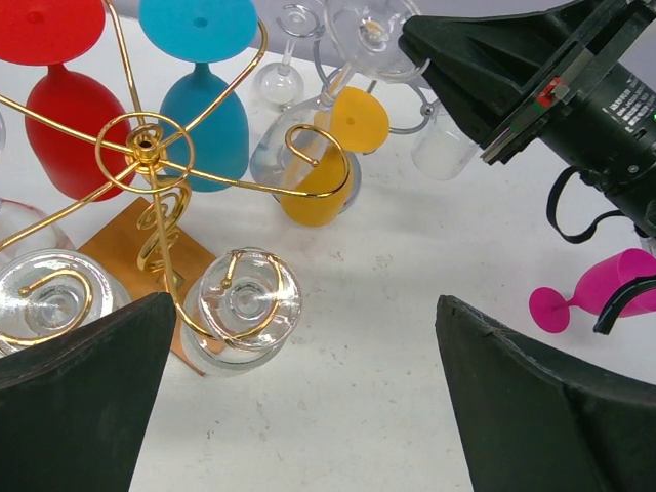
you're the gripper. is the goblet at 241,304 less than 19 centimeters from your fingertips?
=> yes
